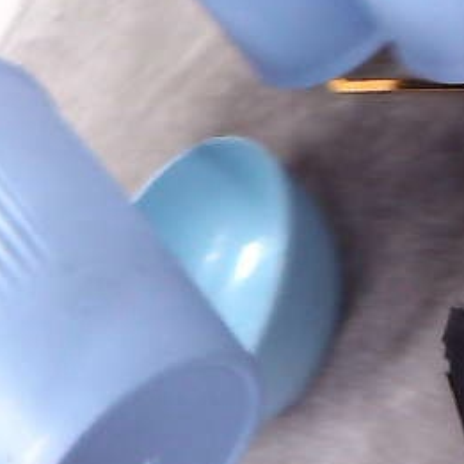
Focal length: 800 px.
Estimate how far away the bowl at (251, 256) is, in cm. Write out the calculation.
Real span ≈ 10.1 cm
Edges: (193, 147), (320, 365)
Span in pixels = sqrt((320 - 193)^2 + (365 - 147)^2) = 252 px
Depth = focal length * real span / span in pixels = 800 * 10.1 / 252 = 32.1 cm
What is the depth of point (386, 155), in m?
0.324
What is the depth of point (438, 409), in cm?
25.6
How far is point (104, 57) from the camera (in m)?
0.609
